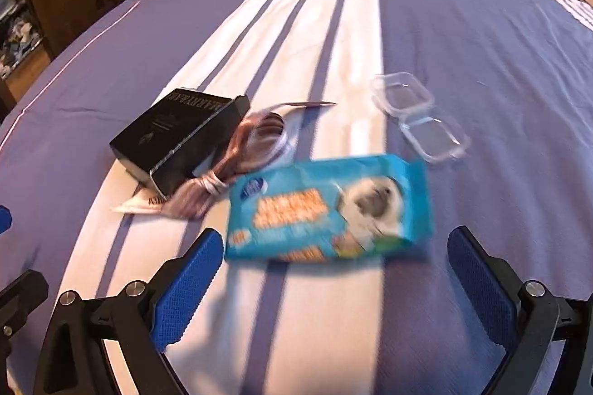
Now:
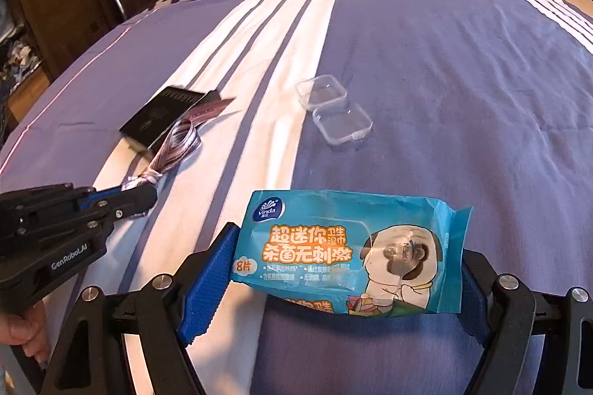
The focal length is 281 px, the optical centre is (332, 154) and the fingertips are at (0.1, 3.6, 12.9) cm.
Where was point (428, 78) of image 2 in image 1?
[502, 84]
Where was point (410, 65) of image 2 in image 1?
[481, 65]
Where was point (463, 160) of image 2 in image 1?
[554, 183]
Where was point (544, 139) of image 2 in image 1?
out of view
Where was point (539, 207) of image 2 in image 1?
out of view
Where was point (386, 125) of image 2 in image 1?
[477, 139]
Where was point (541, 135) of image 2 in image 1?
out of view
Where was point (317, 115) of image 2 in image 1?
[405, 123]
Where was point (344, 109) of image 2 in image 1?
[431, 116]
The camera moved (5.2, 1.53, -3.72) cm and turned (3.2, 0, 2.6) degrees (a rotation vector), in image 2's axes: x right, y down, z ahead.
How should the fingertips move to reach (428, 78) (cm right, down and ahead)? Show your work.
Same point in image 1: (502, 84)
Lens distortion: too large to triangulate
Depth by eye ≈ 23.3 cm
Right of the camera ≈ 8.5 cm
Down from the camera ≈ -6.8 cm
Offset = (right, down, depth) - fingertips = (8.5, -6.8, 23.3) - (0.1, 3.6, 12.9) = (8.4, -10.4, 10.4) cm
Between the fingers? no
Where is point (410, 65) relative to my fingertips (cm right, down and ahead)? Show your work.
Same point in image 1: (481, 65)
Lens distortion: too large to triangulate
Depth by eye ≈ 25.1 cm
Right of the camera ≈ 7.4 cm
Down from the camera ≈ -8.6 cm
Offset = (right, down, depth) - fingertips = (7.4, -8.6, 25.1) - (0.1, 3.6, 12.9) = (7.3, -12.2, 12.2) cm
Between the fingers? no
